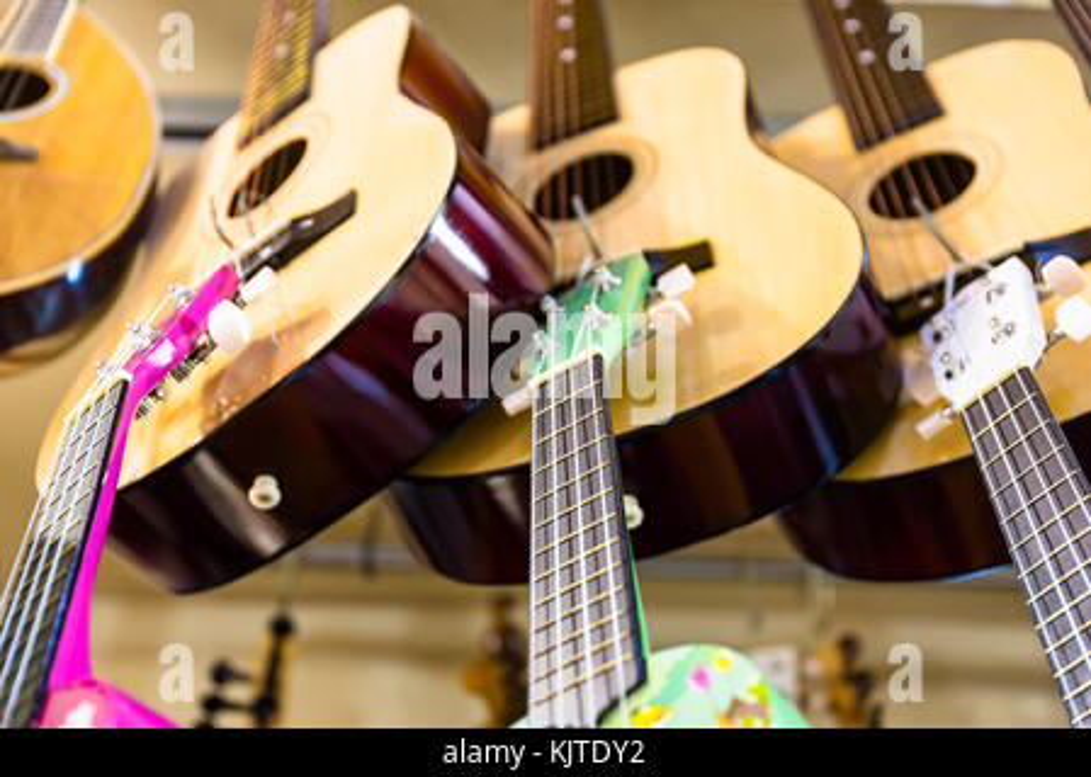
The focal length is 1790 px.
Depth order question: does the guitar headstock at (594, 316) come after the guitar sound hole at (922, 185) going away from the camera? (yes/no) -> No.
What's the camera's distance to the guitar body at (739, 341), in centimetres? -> 119
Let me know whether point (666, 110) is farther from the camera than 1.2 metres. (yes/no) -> Yes.
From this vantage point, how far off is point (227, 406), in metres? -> 1.17
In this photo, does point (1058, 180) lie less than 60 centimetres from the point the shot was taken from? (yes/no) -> No.
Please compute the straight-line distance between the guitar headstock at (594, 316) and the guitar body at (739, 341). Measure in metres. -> 0.10
